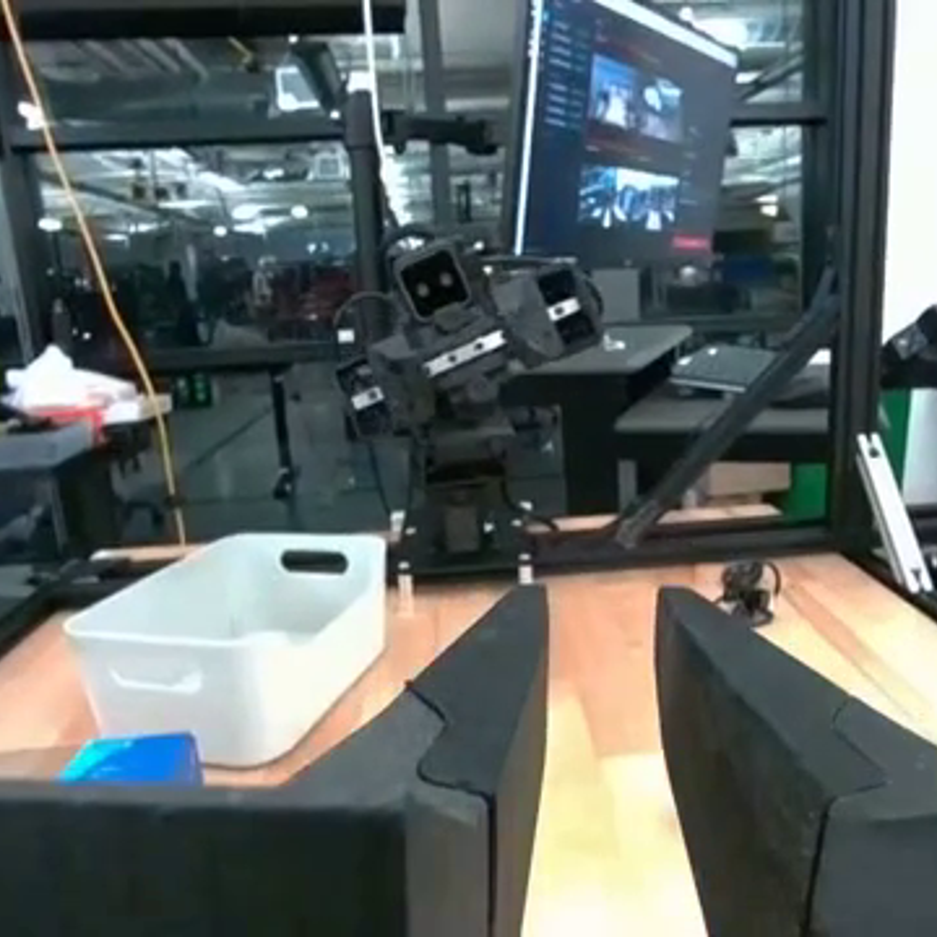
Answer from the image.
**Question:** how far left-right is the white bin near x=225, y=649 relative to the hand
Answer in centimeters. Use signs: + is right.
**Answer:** -18.4

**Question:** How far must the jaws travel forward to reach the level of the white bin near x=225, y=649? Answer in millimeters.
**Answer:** 323

